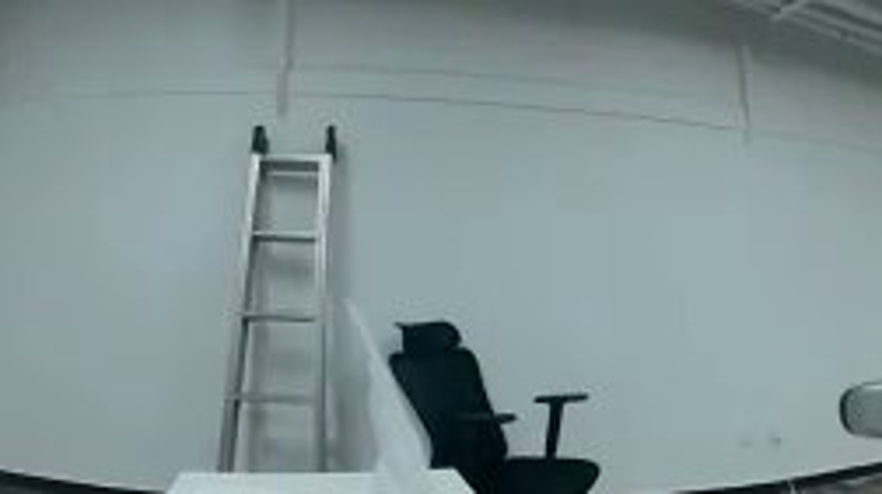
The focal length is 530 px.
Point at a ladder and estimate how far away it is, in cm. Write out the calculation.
Location: (260, 303)
Edge pixels: (239, 298), (327, 300)
Size in the image = sqrt((327 - 239)**2 + (300 - 298)**2) = 88 px
Actual size ~ 40.0 cm
Depth = focal length * actual size / size in the image = 530 * 40.0 / 88 = 240.9 cm
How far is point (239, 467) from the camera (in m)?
2.25
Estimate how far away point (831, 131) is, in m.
2.63
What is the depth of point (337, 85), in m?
2.39
